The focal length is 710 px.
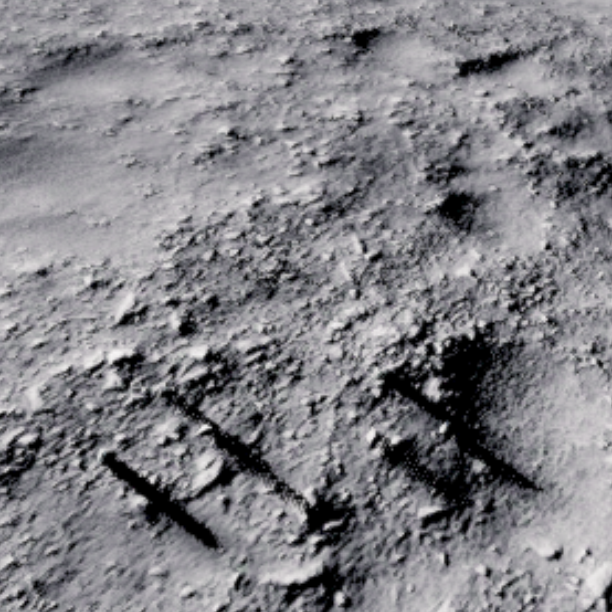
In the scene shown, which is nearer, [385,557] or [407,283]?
[385,557]

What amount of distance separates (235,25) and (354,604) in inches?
208

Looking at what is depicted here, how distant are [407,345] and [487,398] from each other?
16.9 inches

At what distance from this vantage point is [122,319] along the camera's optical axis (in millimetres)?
3106

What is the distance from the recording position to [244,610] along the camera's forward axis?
1992 millimetres

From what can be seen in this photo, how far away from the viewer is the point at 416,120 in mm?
4730

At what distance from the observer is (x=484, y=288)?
3.20 m

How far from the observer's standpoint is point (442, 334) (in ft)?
9.66

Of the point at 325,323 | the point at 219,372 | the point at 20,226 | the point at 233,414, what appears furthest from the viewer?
the point at 20,226

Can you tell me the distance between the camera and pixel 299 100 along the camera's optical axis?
4960mm

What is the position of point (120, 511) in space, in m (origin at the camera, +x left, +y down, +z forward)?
(0.56, 0.65, 2.31)

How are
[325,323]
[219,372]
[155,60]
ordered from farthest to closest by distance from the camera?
[155,60]
[325,323]
[219,372]

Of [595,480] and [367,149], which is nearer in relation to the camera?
[595,480]

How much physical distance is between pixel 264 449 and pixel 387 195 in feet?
6.27

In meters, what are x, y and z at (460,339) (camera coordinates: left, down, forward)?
(-0.66, 0.14, 2.92)

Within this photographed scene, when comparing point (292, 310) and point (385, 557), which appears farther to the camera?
point (292, 310)

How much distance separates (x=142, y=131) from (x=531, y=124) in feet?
8.06

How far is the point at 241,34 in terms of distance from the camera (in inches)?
237

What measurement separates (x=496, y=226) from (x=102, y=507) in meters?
2.34

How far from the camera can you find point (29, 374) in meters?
2.85

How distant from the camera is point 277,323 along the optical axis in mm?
3050

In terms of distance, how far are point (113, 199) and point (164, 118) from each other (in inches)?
40.1

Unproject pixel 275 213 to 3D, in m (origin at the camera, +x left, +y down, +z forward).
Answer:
(0.13, -0.46, 3.78)
